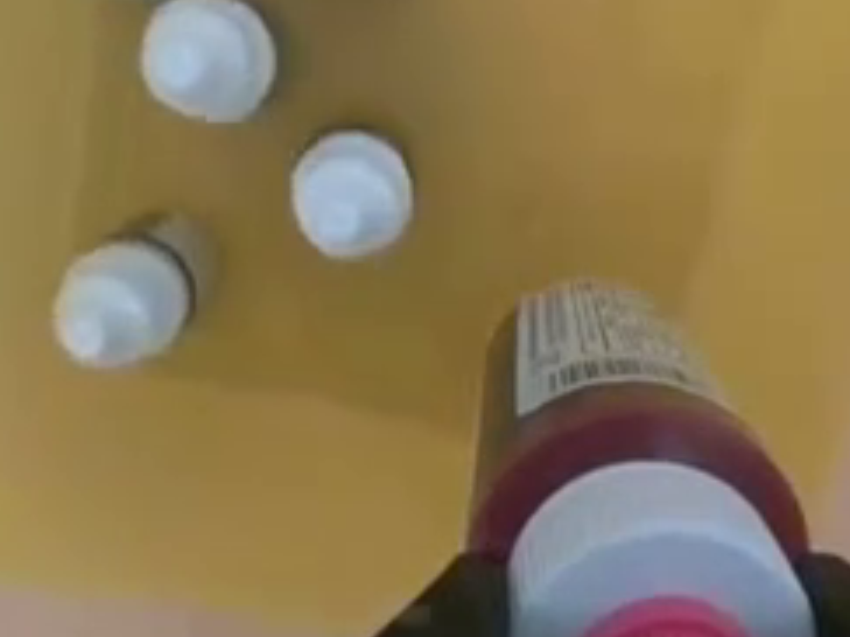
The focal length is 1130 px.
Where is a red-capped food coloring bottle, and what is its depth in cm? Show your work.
Pixel: (638, 519)
Edges: (513, 628), (791, 559)
Size in the image = sqrt((791 - 513)^2 + (628 - 559)^2) = 286 px
True size ≈ 2.2 cm
Depth = focal length * true size / size in the image = 1130 * 2.2 / 286 = 8.7 cm
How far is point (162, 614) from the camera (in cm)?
22.0
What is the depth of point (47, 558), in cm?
21.4
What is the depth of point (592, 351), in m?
0.125
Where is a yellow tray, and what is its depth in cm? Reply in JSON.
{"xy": [655, 29], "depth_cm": 19.1}
